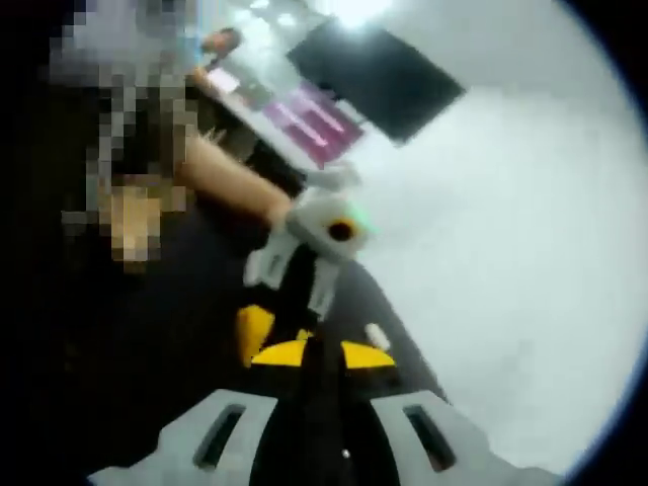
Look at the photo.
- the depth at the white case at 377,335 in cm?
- 35.9 cm
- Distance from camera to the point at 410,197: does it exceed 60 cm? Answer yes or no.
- Yes
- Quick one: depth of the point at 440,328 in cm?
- 55.8 cm
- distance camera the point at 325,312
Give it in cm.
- 20.5 cm
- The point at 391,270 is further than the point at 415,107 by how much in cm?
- 28.9 cm
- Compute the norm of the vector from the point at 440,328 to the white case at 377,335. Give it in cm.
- 34.5 cm
